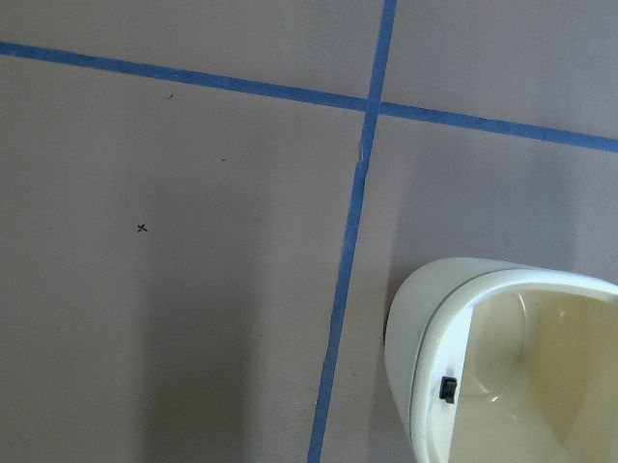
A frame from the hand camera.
- lens-to-pixel 399,149 distance (millimetres): 357
- pixel 387,191 depth estimate (millimetres): 358
- pixel 461,115 z distance from camera (millimetres): 355
- larger camera distance pixel 415,437 or pixel 329,445: pixel 329,445
- range to pixel 278,387 (millimetres): 364
- depth reading for pixel 183,234 (millimetres): 359
